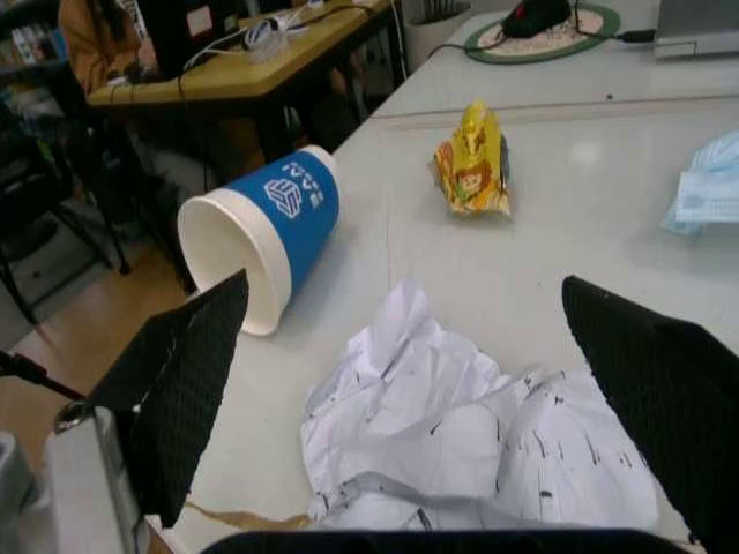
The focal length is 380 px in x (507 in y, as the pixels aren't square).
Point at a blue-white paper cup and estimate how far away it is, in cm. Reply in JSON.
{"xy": [266, 237], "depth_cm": 23.7}
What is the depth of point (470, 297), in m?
0.234
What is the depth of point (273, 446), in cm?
19.9
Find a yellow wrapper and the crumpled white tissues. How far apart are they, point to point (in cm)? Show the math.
Yellow wrapper: pixel (472, 162), depth ≈ 30.7 cm
Crumpled white tissues: pixel (450, 428), depth ≈ 16.6 cm
Gap across the image ≈ 13.3 cm
Depth gap = 30.7 − 16.6 = 14.1 cm
Distance = √(gap across the image² + depth gap²) = √(13.3² + 14.1²) = 19.4 cm
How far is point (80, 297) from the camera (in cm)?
202.6
